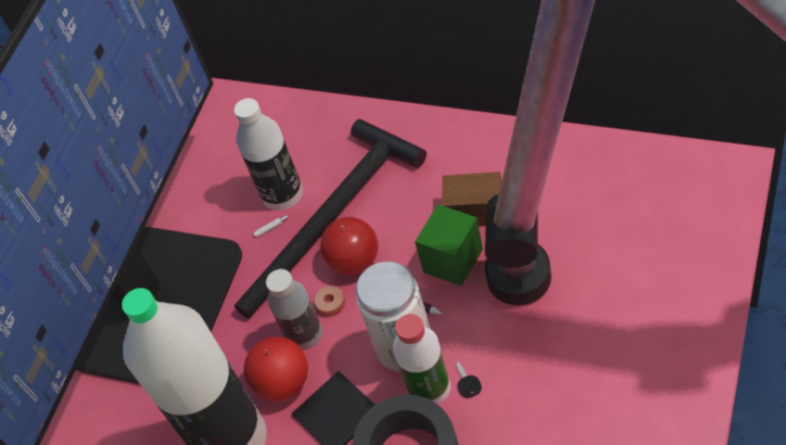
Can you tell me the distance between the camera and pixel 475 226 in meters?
1.389

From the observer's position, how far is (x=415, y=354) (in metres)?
1.238

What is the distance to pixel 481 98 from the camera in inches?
71.98

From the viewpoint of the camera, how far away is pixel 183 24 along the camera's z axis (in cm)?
142.7

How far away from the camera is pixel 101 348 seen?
144.0cm

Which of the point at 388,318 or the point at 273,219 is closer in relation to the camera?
the point at 388,318

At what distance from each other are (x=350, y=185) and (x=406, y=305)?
0.294 m

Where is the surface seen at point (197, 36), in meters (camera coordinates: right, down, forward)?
(-0.326, -0.311, 1.920)

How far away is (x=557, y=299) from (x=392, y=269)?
0.228 metres

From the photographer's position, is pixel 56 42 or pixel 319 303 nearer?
pixel 56 42

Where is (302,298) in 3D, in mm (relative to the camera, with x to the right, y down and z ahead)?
(-105, 89, 1333)

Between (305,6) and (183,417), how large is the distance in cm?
78.8

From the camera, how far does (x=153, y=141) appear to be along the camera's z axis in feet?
4.576

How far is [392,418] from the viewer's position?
4.219ft

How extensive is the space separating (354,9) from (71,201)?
2.131 ft

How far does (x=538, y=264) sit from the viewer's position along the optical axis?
53.91 inches

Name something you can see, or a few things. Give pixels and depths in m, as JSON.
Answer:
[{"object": "plug", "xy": [270, 226], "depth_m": 1.507}, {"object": "tile", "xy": [334, 411], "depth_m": 1.337}]
